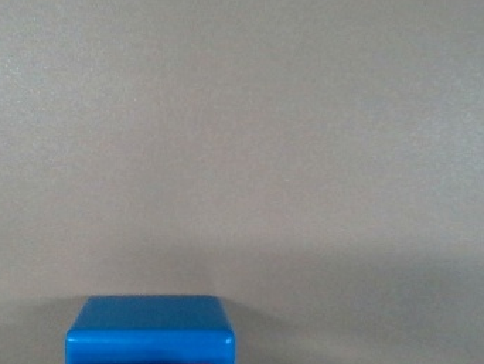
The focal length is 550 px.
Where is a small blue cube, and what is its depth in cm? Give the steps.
Position in the image: (150, 340)
Opposite edges: (72, 323), (235, 346)
Size in pixels = sqrt((235 - 72)^2 + (346 - 323)^2) = 165 px
Actual size ≈ 5.0 cm
Depth = focal length * actual size / size in pixels = 550 * 5.0 / 165 = 16.7 cm
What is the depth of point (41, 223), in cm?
20.5
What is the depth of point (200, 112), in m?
0.200
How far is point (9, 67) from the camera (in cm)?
19.9
